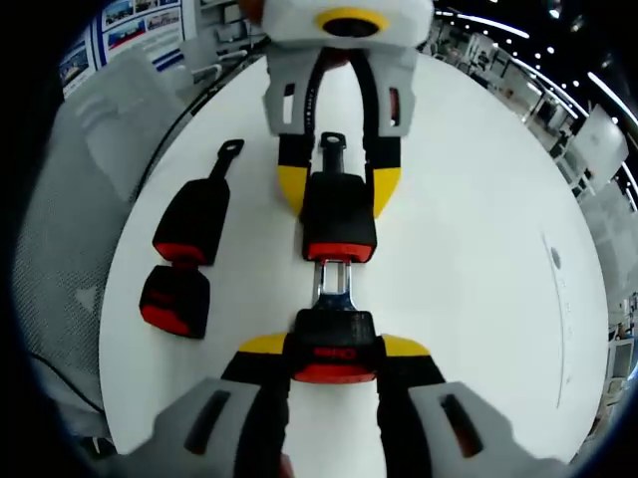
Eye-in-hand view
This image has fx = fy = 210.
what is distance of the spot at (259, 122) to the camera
23.8 cm
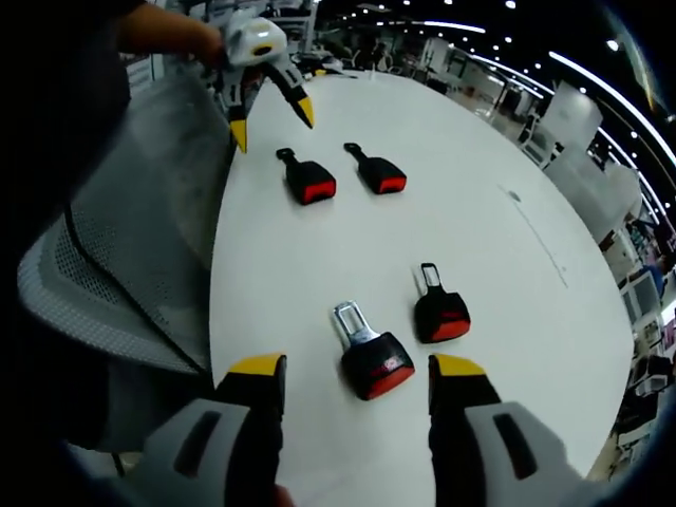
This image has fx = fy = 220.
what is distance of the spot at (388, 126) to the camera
49.4 cm
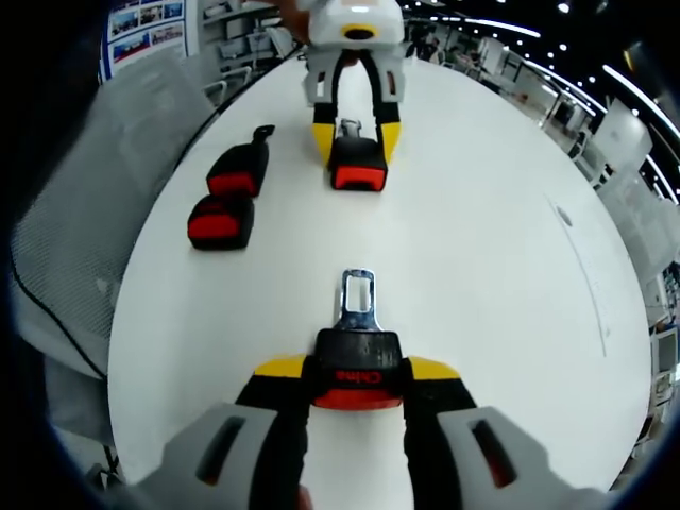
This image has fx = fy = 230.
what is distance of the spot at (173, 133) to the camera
22.1 cm
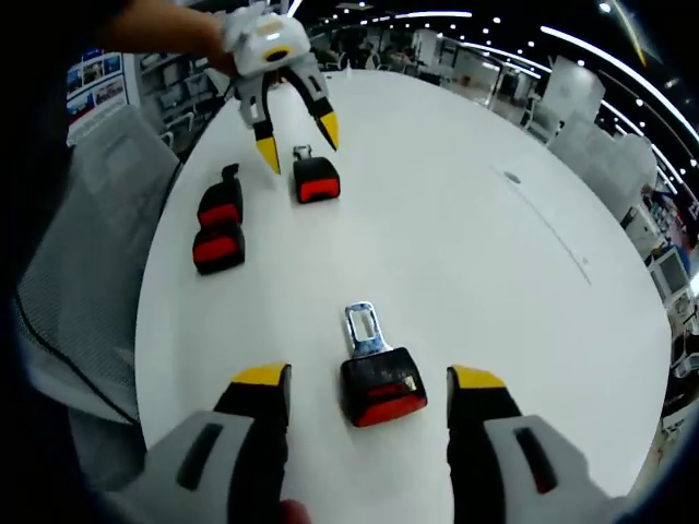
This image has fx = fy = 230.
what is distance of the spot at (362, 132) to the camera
39.4 cm
